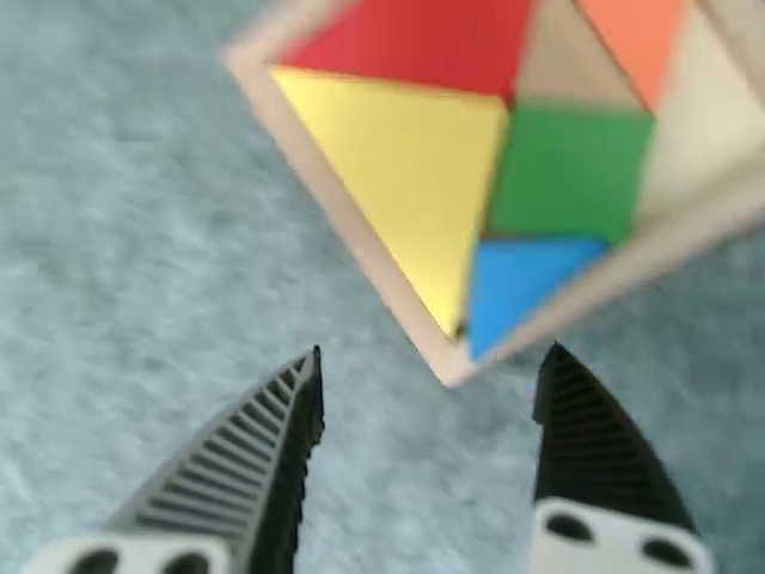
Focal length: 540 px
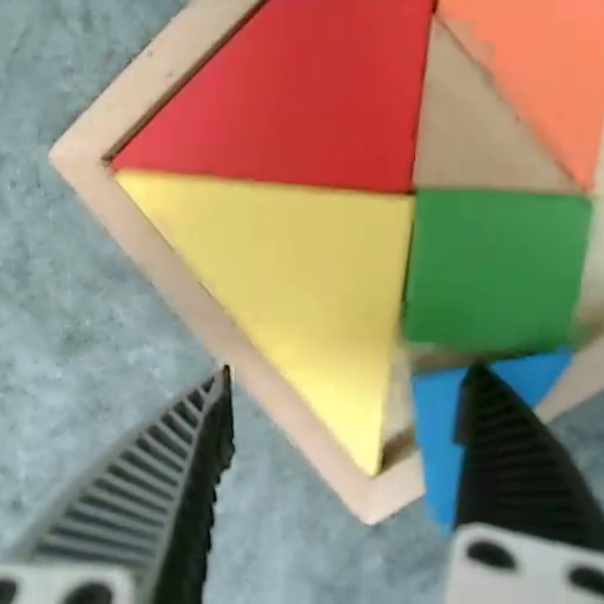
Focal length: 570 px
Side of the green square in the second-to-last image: right.
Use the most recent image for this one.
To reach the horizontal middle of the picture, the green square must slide left.
